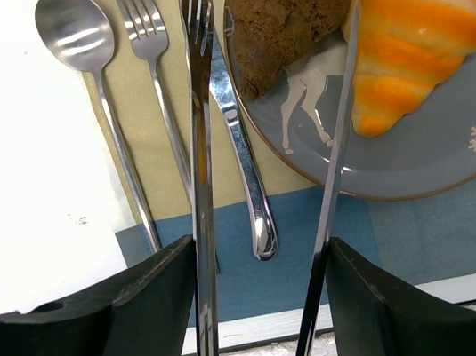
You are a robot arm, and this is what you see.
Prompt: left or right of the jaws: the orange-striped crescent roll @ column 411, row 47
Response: Right.

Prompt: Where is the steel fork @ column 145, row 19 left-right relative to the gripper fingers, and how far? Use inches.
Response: Left: 3.3 in.

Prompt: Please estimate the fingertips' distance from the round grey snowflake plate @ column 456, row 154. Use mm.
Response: 160 mm.

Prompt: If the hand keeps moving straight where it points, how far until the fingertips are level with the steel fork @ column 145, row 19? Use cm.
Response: 16.2 cm.

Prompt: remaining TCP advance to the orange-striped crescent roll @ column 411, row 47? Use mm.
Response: 101 mm.

